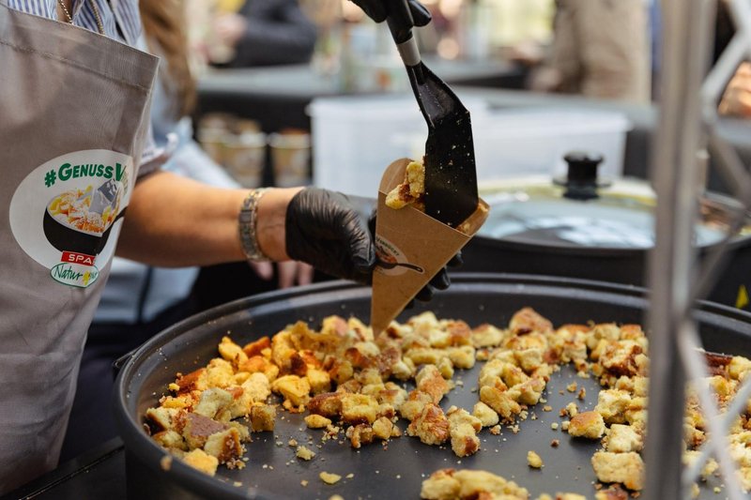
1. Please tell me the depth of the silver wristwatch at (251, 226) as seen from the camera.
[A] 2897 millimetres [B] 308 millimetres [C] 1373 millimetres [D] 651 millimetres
[C]
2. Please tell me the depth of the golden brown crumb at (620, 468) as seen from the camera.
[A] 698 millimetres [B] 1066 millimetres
[B]
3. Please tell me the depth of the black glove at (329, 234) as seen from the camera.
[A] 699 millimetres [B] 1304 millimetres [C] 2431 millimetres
[B]
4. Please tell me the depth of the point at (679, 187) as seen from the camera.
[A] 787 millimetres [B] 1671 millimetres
[A]
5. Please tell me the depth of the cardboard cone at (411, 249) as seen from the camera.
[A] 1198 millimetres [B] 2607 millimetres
[A]
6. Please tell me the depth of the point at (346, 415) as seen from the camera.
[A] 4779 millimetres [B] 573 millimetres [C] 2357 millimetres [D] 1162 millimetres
[D]
